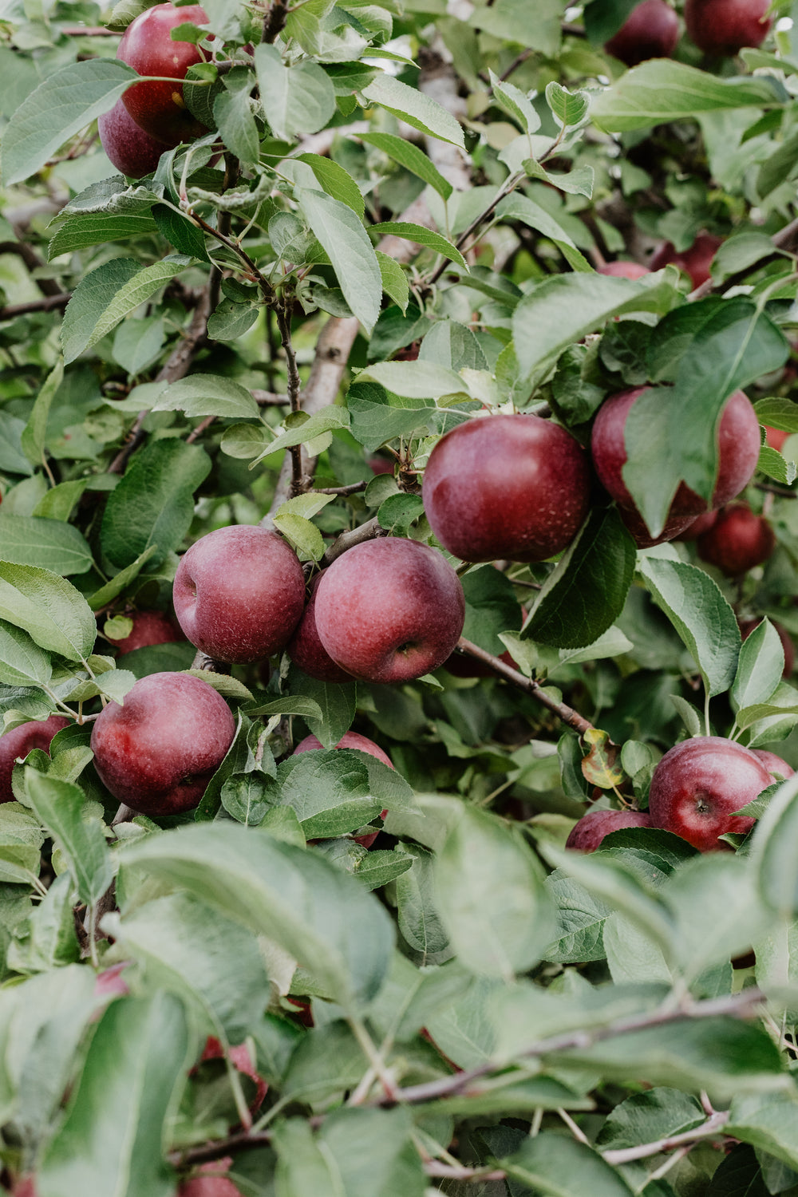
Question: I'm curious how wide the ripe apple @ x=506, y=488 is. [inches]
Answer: 3 inches

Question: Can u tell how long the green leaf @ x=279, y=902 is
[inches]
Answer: 4 inches

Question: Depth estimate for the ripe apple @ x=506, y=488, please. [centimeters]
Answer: 48 centimeters

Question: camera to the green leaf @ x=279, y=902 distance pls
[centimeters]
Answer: 36 centimeters

